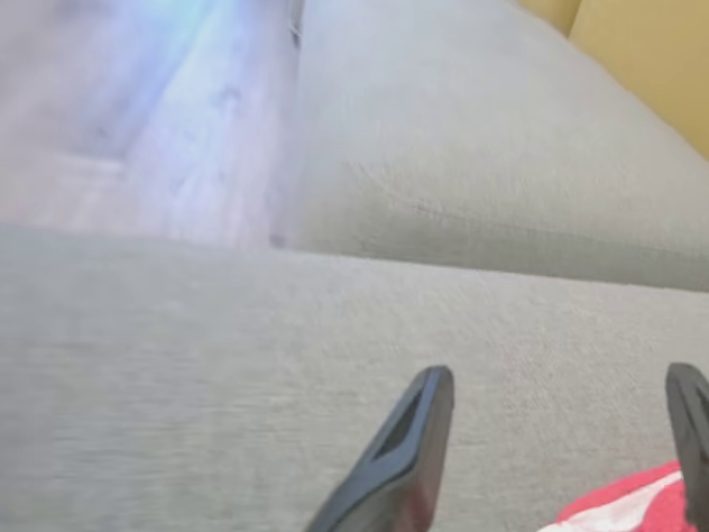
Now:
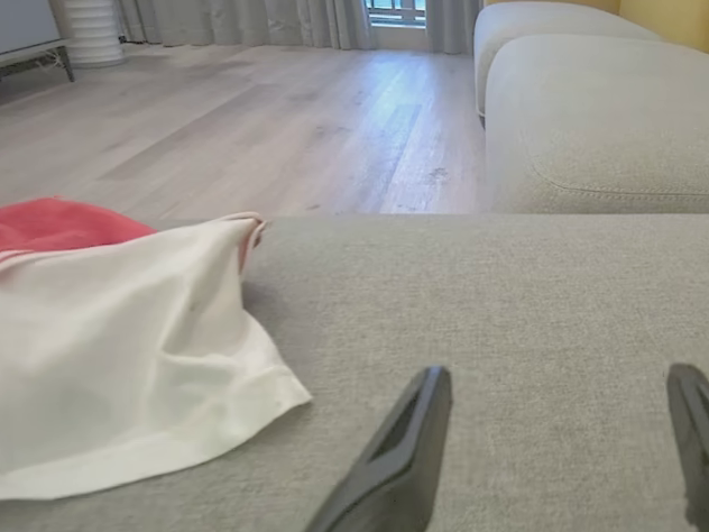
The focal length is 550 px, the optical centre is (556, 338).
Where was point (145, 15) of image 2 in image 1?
out of view
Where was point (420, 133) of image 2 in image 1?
[212, 34]
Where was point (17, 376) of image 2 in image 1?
out of view
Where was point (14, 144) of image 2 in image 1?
out of view
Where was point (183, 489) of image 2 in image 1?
out of view
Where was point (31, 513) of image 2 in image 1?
out of view
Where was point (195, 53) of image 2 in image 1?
out of view
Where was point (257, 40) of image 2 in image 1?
out of view
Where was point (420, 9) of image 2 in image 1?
out of view
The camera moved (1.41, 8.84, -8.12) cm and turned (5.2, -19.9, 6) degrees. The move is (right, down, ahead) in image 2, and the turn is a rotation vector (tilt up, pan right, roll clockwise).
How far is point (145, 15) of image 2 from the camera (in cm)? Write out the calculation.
Same point in image 1: out of view, so can't triangulate
Depth by eye ≈ 294.9 cm
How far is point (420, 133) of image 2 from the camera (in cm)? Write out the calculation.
Same point in image 1: (212, 34)
Lens distortion: too large to triangulate
Depth by eye ≈ 186.3 cm
